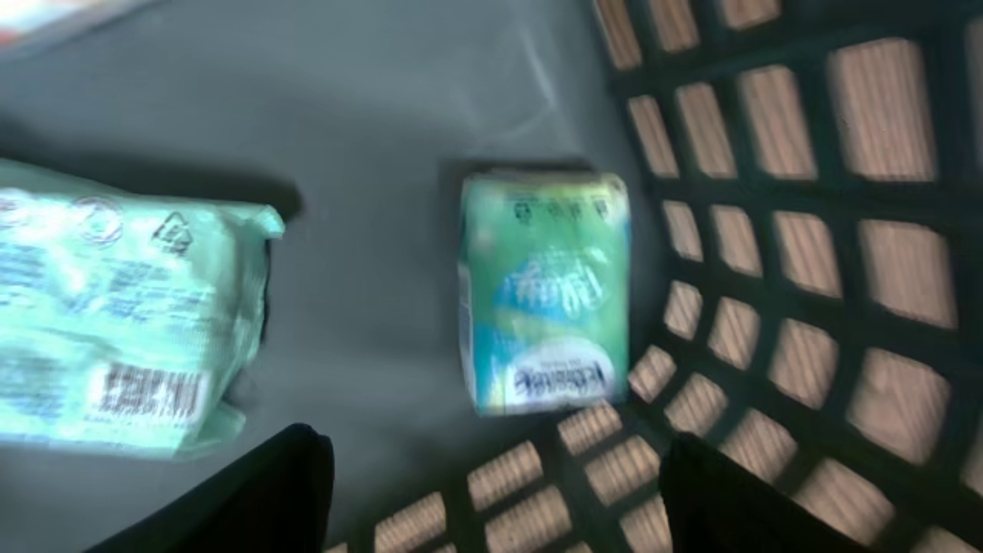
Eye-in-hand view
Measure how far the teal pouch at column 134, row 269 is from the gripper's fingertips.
11.0 centimetres
